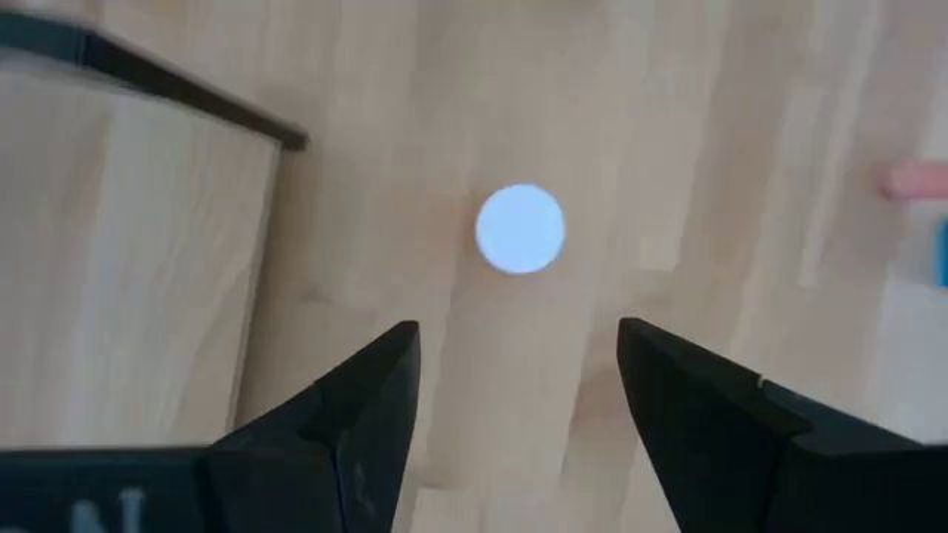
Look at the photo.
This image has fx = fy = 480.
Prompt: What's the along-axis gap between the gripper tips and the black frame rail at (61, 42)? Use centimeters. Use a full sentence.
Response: The fingertips would come level with the black frame rail at (61, 42) after a forward move of 3.6 centimeters.

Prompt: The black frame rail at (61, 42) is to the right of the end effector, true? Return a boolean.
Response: False

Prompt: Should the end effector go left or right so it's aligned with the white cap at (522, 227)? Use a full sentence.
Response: Relative to the end effector, the white cap at (522, 227) falls on the right.

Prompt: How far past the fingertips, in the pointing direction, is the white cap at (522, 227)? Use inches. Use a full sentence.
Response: The fingertips would come level with the white cap at (522, 227) after a forward move of 5.3 inches.

